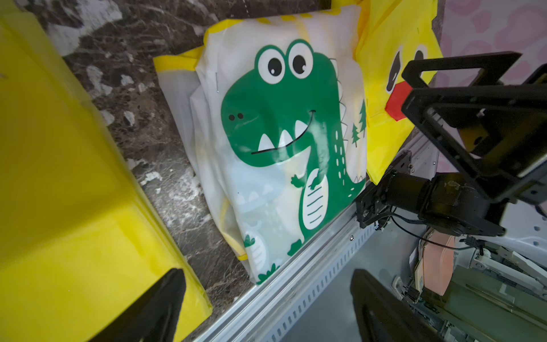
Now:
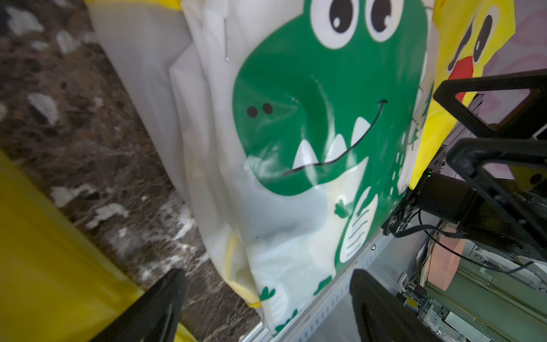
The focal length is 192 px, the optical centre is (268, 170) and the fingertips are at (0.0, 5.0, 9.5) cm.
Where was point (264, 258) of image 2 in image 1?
[244, 211]
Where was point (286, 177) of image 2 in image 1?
[254, 155]
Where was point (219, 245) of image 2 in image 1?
[216, 204]
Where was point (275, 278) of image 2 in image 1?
[254, 229]
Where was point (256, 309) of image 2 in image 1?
[244, 264]
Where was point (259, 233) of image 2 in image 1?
[239, 190]
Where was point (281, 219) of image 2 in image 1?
[253, 182]
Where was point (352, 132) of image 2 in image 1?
[294, 129]
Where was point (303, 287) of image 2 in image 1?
[278, 244]
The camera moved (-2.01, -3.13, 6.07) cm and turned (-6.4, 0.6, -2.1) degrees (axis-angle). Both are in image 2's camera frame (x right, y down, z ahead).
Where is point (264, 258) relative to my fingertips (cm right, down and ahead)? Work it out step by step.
Same point in image 1: (244, 211)
Lens distortion: small
With the camera's turn undone = (244, 211) rotated by (6.4, -0.6, 2.1) degrees = (241, 188)
Parallax in y = 188 - 258 = -70 px
Pixels from centre = 188 - 170 = 18 px
Depth = (focal length * move down - pixels from centre * move ahead) / parallax = (192 * (-3.13) - 18 * 6.07) / (-70) = (-600.96 - 109.26) / (-70) = -710.22 / (-70) = 10.1 cm
Right of the camera: about -0.2 cm
Down from the camera: about 4.4 cm
From the fingertips = (right, down, depth) - fingertips = (-0.2, 4.4, 10.1) - (0.0, 5.0, 9.5) = (-0.2, -0.6, 0.6) cm
Between the fingers? maybe
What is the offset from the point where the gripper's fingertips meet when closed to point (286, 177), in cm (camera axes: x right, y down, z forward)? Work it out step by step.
Same point in image 1: (254, 155)
Lens distortion: small
With the camera's turn undone = (254, 155) rotated by (6.4, -0.6, 2.1) degrees = (253, 133)
Parallax in y = 133 - 177 = -44 px
Pixels from centre = 133 - 170 = -37 px
Depth = (focal length * move down - pixels from centre * move ahead) / parallax = (192 * (-3.13) - (-37) * 6.07) / (-44) = (-600.96 - (-224.59)) / (-44) = -376.37 / (-44) = 8.6 cm
Right of the camera = (x - centre x) * depth / focal length = (286 - 268) * 8.6 / 192 = 0.8 cm
Down from the camera = (y - centre y) * depth / focal length = (177 - 170) * 8.6 / 192 = 0.3 cm
From the fingertips = (right, down, depth) - fingertips = (0.8, 0.3, 8.6) - (0.0, 5.0, 9.5) = (0.8, -4.7, -0.9) cm
Between the fingers? no
